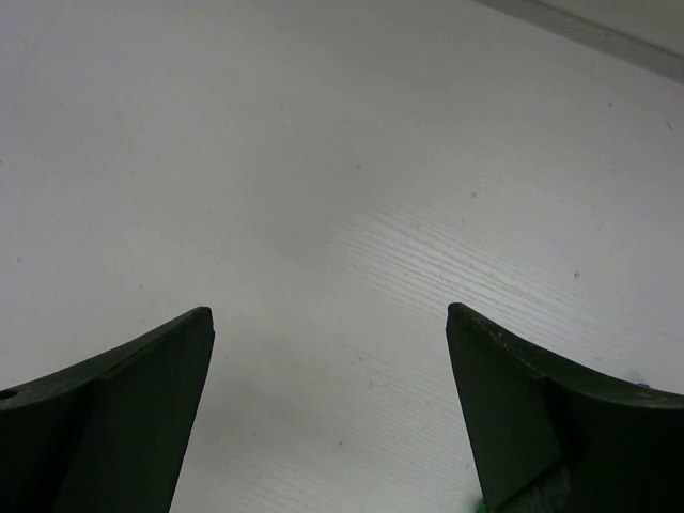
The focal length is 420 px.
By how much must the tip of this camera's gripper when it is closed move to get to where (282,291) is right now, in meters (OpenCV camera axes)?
(-0.039, 0.003, 0.153)

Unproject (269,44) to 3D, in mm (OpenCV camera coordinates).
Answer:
(-58, -169, 329)

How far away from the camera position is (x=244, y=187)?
0.313 meters

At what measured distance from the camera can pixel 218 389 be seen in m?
0.294

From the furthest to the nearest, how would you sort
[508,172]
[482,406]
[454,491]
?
1. [508,172]
2. [454,491]
3. [482,406]

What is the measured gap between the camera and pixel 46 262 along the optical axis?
310mm

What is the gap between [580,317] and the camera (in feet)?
0.962

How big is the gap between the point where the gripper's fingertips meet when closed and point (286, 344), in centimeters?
15.7

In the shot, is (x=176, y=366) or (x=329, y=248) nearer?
(x=176, y=366)

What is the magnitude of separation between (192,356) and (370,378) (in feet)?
0.604

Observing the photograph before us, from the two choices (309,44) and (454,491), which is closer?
(454,491)

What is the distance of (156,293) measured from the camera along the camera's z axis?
0.304 metres

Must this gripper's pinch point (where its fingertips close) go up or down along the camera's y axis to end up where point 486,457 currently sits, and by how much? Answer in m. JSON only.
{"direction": "down", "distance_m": 0.032}

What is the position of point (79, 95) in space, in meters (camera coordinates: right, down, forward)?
(-0.208, -0.129, 0.328)

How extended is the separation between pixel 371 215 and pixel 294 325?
0.316 ft

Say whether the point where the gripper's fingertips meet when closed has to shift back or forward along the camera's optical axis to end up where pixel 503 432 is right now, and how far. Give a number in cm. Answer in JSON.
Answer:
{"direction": "back", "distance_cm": 5.3}

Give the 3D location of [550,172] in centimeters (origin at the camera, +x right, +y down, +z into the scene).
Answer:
(15.2, -6.4, 30.8)

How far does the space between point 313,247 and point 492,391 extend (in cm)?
21.4

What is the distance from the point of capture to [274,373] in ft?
0.966

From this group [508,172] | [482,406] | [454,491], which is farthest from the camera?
[508,172]

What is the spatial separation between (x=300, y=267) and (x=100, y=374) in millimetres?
219

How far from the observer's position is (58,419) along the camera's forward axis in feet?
0.224

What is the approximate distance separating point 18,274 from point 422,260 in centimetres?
29.8

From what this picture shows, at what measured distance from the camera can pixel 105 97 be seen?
1.072ft

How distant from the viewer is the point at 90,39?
13.16 inches

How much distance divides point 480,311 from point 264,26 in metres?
0.274
